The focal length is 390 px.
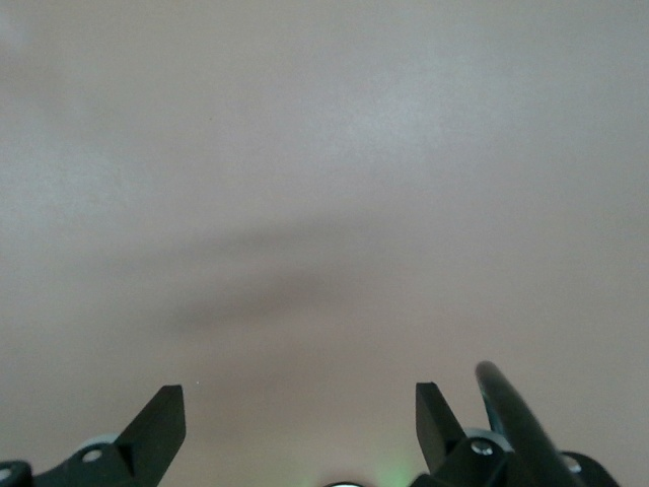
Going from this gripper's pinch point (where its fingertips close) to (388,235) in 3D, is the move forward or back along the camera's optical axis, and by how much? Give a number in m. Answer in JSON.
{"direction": "forward", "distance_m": 0.434}

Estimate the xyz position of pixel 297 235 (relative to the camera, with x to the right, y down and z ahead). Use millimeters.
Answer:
(-45, -14, 603)

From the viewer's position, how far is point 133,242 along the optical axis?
2.013ft

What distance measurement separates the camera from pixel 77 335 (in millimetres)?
650

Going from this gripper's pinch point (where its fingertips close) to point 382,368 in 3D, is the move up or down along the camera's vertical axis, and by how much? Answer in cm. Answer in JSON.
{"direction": "down", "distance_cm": 14.3}

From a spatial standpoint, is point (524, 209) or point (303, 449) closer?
point (524, 209)

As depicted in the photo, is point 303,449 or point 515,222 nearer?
point 515,222

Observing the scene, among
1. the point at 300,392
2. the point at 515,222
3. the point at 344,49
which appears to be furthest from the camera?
the point at 300,392

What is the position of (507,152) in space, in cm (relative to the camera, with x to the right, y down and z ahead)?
(26.2, -13.4, 56.6)

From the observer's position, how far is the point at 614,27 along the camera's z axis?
1.736 ft

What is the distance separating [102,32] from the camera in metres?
0.552

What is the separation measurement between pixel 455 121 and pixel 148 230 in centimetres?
49.0

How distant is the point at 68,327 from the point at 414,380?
0.581m

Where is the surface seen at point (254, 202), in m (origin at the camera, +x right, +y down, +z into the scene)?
(-0.110, -0.065, 0.594)

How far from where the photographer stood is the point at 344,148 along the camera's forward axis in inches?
22.60

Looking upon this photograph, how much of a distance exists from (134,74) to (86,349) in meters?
0.451

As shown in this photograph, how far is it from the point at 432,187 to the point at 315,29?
27.7 centimetres

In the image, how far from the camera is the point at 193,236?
0.609 metres

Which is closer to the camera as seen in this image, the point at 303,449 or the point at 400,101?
the point at 400,101

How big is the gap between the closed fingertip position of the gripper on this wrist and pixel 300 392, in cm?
52.8

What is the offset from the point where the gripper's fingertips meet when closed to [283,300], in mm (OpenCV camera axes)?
(-59, 29, 461)

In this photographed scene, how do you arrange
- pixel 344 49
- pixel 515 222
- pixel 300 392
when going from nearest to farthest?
pixel 344 49 → pixel 515 222 → pixel 300 392

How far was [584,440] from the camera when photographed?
2.156 feet

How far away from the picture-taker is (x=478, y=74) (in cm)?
54.7

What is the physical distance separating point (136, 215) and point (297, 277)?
0.267 metres

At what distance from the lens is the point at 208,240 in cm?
60.9

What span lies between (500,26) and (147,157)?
0.537 metres
